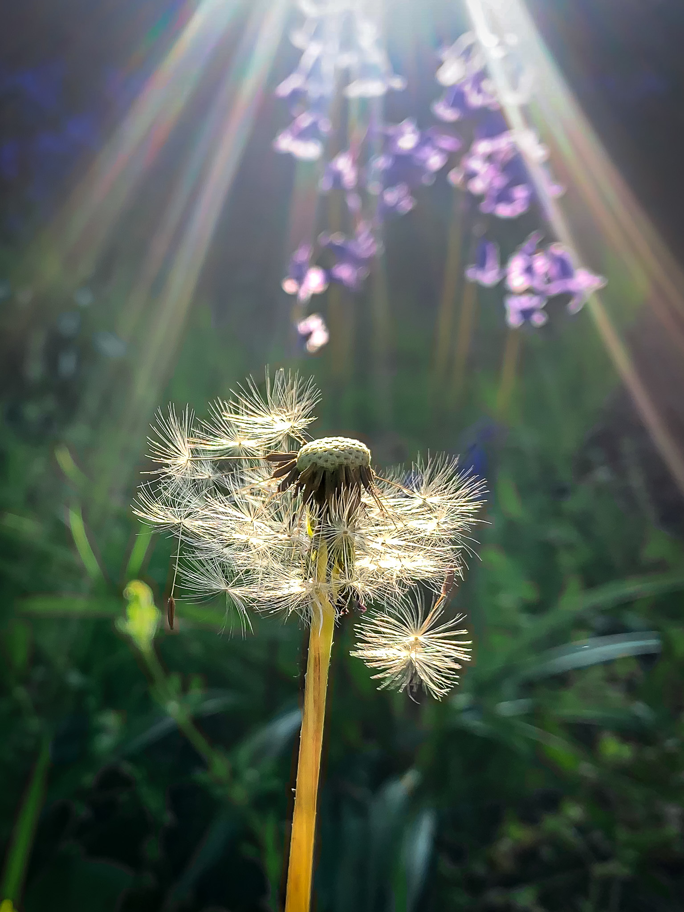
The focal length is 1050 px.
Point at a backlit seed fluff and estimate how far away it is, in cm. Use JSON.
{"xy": [301, 510], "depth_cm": 11.3}
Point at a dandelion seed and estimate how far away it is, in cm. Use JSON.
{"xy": [413, 648], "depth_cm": 11.7}
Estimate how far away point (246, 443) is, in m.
0.13
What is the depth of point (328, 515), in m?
0.11
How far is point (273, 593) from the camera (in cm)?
11.6
